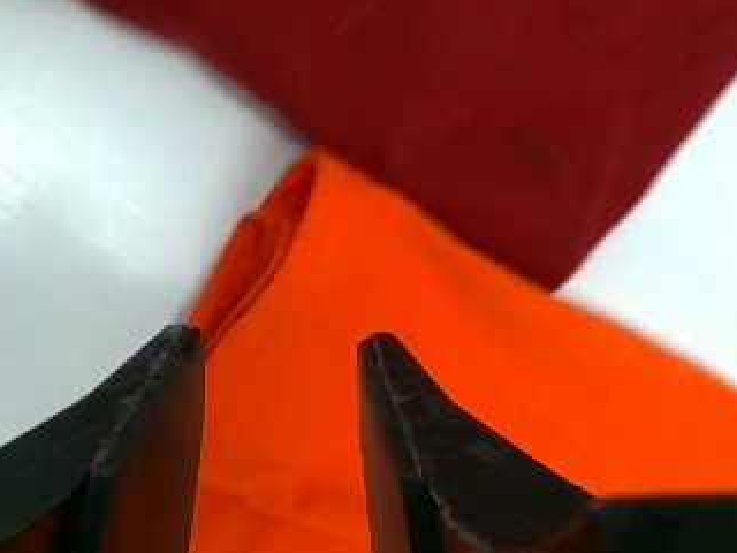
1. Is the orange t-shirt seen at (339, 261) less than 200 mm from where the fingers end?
Yes.
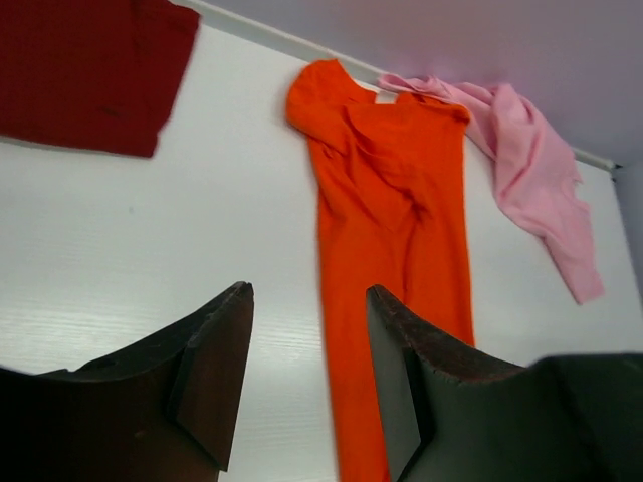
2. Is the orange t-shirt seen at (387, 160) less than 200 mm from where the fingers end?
No.
